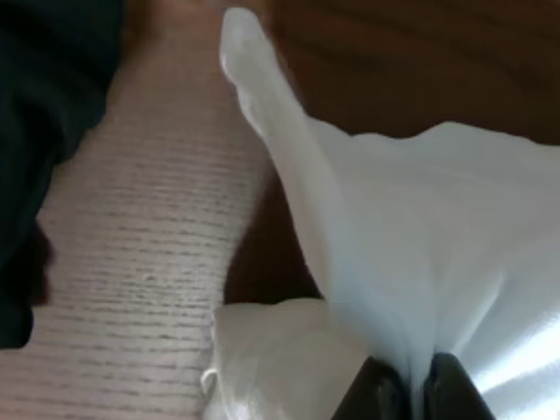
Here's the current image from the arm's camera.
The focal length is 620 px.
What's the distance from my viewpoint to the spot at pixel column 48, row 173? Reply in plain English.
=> Somewhere near 0.211 m.
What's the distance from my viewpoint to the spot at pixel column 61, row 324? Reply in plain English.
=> The camera is 0.285 m from the spot at pixel column 61, row 324.
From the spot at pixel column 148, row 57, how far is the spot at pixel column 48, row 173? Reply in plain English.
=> About 0.072 m.
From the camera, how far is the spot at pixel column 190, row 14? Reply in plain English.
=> It's roughly 0.255 m from the lens.
